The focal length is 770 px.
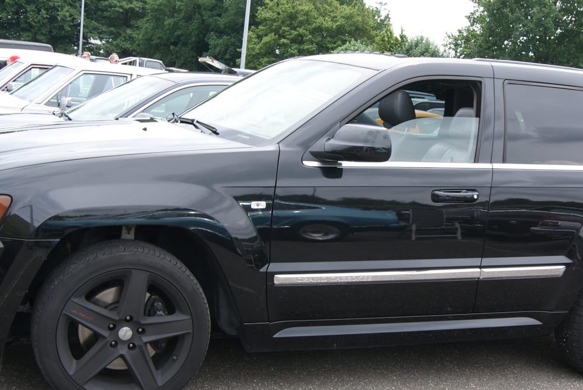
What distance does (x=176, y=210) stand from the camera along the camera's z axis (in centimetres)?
338

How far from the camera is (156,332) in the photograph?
11.3 ft

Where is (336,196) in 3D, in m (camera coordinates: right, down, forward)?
(0.21, 0.01, 3.65)

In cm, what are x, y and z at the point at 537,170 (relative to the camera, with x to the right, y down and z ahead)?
(131, -13, 408)

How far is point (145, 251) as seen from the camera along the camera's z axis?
3391 mm

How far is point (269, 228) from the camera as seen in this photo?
11.7 feet

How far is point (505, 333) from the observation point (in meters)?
4.16

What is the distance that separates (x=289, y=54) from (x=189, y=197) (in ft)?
174

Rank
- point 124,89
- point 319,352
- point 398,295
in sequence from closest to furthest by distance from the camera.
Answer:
point 398,295 < point 319,352 < point 124,89

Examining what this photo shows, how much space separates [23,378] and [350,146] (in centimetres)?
195

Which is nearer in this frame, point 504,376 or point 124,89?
point 504,376

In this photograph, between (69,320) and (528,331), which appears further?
(528,331)

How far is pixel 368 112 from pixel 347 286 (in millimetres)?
886

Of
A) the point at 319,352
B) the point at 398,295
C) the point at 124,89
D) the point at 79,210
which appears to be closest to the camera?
the point at 79,210

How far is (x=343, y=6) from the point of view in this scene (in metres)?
59.2

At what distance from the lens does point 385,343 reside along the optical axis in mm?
3906

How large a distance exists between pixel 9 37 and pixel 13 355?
74316 millimetres

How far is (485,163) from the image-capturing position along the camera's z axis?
158 inches

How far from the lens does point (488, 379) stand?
4.34 meters

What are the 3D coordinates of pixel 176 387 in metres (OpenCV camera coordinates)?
(-0.53, 0.89, 3.53)

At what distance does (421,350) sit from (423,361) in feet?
0.63

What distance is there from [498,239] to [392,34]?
3789cm
